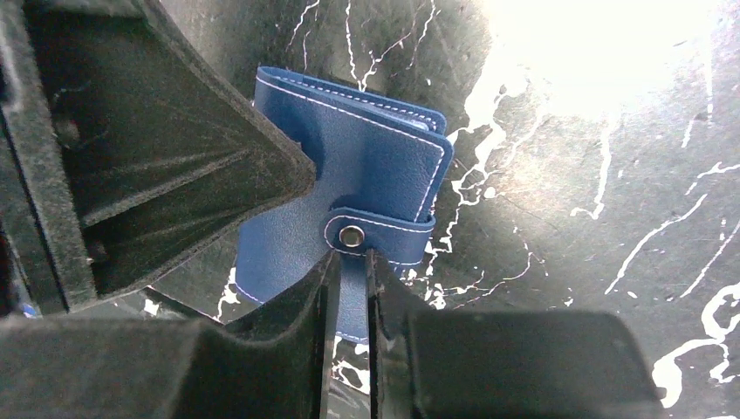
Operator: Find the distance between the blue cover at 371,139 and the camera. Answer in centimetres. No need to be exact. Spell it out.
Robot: fourteen centimetres
